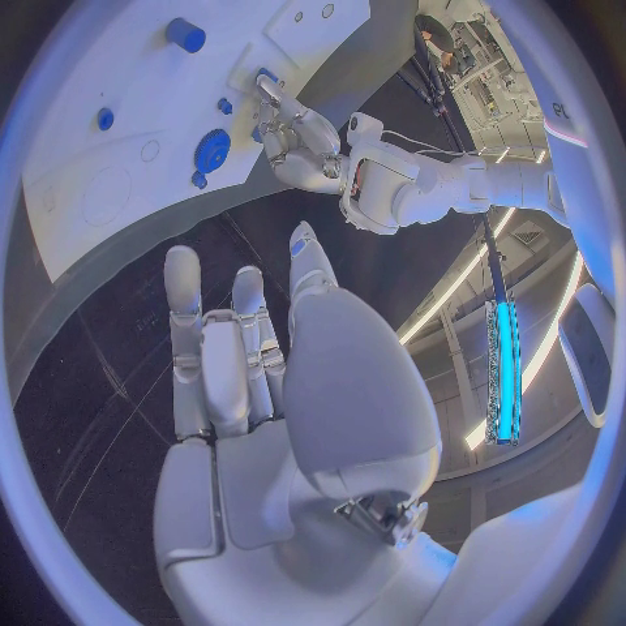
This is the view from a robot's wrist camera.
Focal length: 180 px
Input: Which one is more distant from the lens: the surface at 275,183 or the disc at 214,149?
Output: The surface at 275,183.
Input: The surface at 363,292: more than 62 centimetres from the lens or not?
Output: Yes.
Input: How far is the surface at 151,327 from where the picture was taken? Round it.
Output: 55 centimetres.
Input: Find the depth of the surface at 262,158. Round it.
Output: 34 centimetres.
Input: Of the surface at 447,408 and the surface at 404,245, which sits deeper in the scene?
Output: The surface at 447,408.
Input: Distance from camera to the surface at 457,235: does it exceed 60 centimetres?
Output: Yes.
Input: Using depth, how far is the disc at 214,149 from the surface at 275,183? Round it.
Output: 38 centimetres.
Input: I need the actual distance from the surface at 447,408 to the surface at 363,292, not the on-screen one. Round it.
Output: 231 centimetres.
